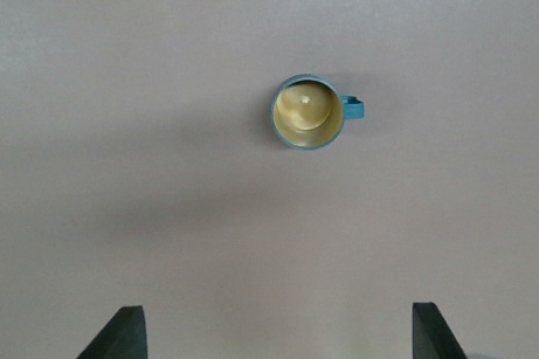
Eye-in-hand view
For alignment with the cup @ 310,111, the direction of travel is right.
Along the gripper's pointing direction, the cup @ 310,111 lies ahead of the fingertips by 427 mm.
